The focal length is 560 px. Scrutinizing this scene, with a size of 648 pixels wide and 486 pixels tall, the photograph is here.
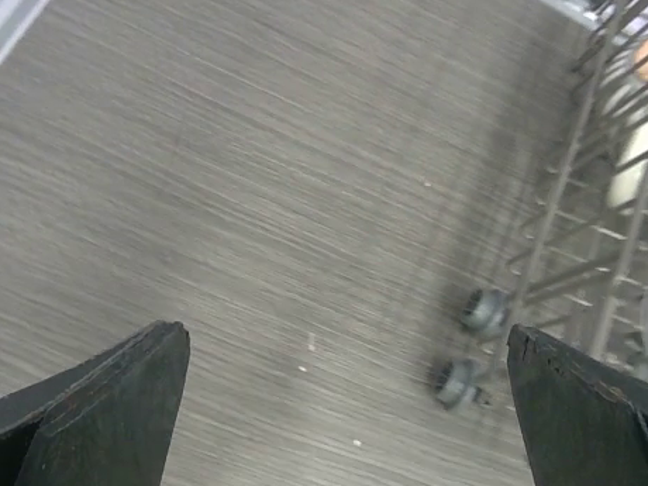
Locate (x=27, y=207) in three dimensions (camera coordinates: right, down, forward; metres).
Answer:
(-0.171, -0.020, 0.330)

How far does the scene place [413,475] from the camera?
0.33m

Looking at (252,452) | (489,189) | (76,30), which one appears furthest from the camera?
(489,189)

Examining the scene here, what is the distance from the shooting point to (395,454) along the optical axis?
33.1 centimetres

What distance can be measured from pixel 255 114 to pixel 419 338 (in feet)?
0.62

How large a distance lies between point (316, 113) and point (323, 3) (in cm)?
9.8

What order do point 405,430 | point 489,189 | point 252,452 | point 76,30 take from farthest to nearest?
1. point 489,189
2. point 76,30
3. point 405,430
4. point 252,452

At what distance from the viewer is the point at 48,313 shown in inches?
12.35

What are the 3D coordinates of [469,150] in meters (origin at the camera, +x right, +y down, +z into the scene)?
(0.112, -0.071, 0.420)

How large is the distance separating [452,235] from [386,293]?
0.226 feet

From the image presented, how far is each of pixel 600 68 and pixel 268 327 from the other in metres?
0.28

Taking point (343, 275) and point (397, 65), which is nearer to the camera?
point (343, 275)

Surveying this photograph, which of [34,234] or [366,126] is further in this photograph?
[366,126]

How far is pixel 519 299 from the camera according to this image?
29.7cm

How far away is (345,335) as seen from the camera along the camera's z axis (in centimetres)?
34.9

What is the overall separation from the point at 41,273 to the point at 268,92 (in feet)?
0.61

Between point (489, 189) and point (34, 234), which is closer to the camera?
point (34, 234)

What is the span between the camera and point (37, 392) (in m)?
0.10

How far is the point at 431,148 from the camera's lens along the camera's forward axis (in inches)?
16.22

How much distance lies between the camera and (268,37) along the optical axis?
40.9 centimetres

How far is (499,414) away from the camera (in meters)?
0.35

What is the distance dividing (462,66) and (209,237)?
24.8 centimetres

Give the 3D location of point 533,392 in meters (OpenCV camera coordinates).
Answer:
(0.049, 0.035, 0.124)
